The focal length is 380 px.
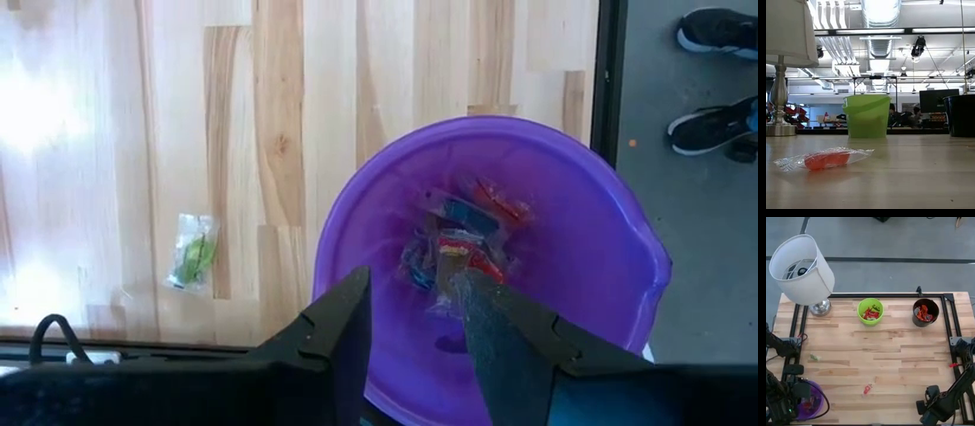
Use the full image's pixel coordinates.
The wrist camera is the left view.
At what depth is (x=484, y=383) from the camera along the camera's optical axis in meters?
0.087

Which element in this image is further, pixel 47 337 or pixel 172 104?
pixel 47 337

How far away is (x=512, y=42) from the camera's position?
29.7cm

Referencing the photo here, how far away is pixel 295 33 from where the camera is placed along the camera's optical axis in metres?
0.311

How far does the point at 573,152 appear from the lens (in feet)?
0.577

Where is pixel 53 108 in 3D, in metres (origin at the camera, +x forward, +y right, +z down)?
(0.337, -0.293, -0.096)

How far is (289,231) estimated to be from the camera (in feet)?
1.086

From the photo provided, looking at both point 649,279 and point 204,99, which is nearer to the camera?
point 649,279

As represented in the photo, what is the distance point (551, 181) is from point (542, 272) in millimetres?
83

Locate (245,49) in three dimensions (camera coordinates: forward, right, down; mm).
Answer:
(316, -114, -139)

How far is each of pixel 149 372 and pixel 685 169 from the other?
1332 millimetres

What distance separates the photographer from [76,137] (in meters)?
0.338

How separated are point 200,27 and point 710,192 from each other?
4.223 ft

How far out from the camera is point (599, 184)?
178 mm

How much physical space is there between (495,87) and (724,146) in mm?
1102

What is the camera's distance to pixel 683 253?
107.6cm

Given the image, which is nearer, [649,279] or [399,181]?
[649,279]
